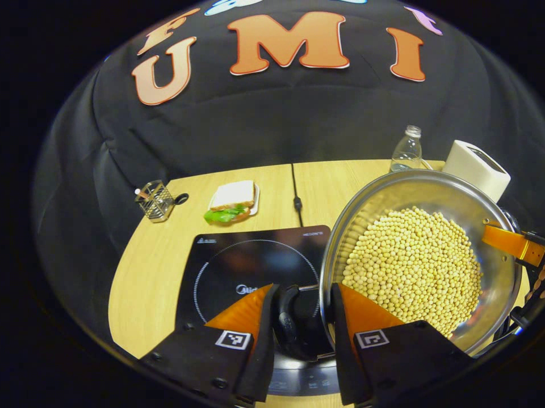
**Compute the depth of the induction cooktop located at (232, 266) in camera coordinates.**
29.2 cm

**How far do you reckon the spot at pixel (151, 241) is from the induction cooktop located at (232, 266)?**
32.3 cm

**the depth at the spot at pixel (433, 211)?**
19.8 cm

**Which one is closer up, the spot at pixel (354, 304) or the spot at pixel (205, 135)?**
the spot at pixel (354, 304)

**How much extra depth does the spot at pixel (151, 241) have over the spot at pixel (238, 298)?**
19.5 cm

